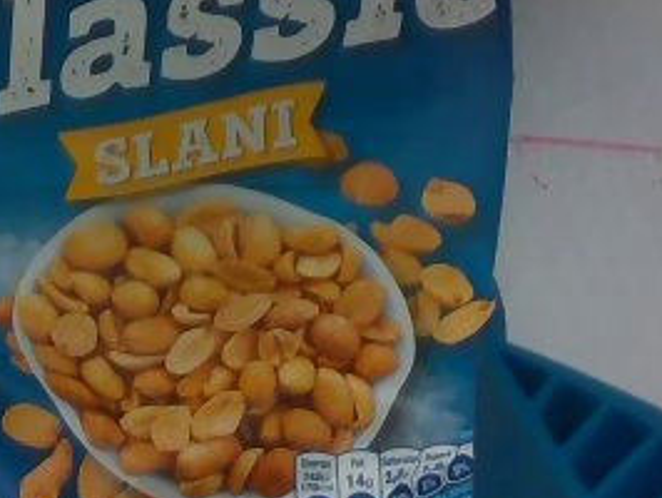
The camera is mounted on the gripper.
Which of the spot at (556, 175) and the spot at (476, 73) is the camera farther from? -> the spot at (556, 175)
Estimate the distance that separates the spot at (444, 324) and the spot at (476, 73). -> approximately 5.9 cm
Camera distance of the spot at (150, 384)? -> approximately 34.2 cm
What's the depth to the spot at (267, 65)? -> approximately 30.1 cm
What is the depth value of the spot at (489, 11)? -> approximately 29.8 cm
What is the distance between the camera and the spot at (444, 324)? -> approximately 33.2 cm
